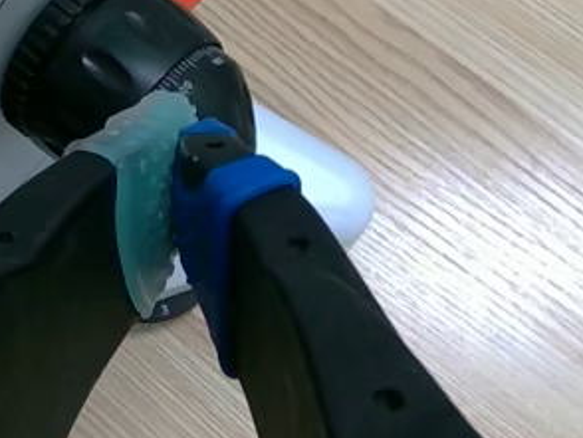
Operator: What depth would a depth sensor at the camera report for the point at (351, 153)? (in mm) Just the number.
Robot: 356
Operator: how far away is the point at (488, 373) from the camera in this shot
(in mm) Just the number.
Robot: 338
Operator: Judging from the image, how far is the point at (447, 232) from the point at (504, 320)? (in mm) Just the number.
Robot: 44
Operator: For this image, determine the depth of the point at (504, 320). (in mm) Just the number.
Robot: 343
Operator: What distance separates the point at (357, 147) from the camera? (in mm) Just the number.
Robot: 356
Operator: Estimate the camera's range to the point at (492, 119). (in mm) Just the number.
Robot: 363
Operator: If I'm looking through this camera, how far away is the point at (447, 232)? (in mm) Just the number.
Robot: 350
